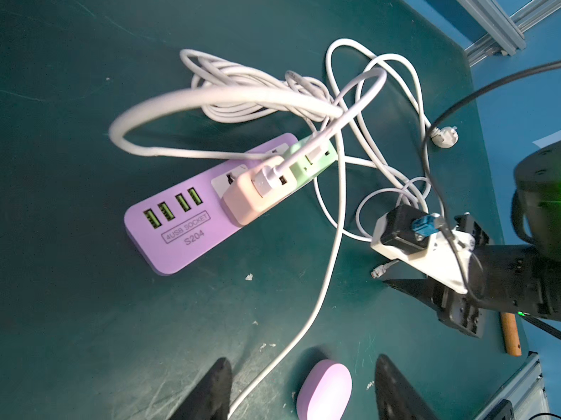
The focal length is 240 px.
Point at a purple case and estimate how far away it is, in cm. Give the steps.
Pixel: (324, 391)
Endpoints: (300, 389), (351, 389)
Size in pixels = 351 − 300 = 51 px
Physical size ≈ 5.0 cm
Depth = focal length × physical size ÷ size in pixels = 240 × 5.0 ÷ 51 = 23.5 cm
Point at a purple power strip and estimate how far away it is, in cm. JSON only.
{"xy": [188, 230], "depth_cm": 16.5}
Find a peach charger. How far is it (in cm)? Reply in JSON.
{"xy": [250, 201], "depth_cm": 14.9}
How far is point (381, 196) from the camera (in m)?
0.331
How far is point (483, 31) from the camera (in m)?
0.547
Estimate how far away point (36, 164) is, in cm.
15.2
